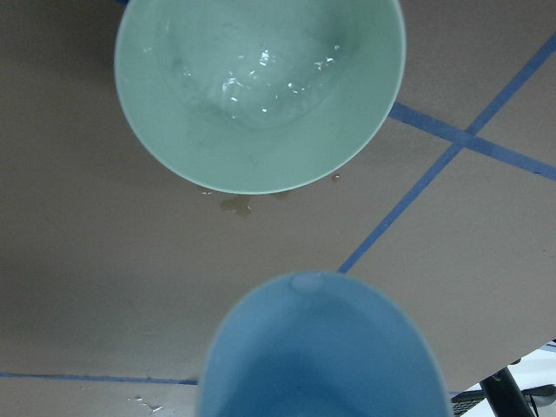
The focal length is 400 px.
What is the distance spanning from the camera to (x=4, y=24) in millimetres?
174

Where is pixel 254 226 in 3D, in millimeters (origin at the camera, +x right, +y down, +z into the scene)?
(-17, 14, 288)

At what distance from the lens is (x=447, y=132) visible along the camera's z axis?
262mm

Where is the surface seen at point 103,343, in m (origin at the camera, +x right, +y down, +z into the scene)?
(-0.155, 0.122, 0.357)

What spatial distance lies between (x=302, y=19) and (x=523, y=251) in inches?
12.46

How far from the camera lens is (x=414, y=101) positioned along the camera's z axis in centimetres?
24.1

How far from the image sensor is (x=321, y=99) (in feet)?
0.699

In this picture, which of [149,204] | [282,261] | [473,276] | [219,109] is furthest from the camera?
[473,276]

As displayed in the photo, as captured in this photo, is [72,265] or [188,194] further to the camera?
[72,265]

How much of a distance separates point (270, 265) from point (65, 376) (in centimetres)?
23.7

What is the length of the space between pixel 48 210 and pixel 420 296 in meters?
0.334

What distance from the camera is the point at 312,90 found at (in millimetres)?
214

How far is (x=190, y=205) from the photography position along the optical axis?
265 millimetres

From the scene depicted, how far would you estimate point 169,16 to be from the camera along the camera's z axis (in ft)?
0.583

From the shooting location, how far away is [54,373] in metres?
0.376

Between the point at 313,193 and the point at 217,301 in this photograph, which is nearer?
the point at 313,193

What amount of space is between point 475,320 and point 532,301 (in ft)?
0.218

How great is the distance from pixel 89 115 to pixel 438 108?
0.661 feet

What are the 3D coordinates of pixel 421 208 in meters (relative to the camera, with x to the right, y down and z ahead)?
(0.110, 0.001, 0.308)

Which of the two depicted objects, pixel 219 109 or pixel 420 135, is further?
pixel 420 135

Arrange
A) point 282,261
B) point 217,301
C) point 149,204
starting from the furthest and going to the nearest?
1. point 217,301
2. point 282,261
3. point 149,204

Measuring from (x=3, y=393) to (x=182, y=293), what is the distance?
0.222 meters

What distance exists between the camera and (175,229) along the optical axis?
10.89 inches
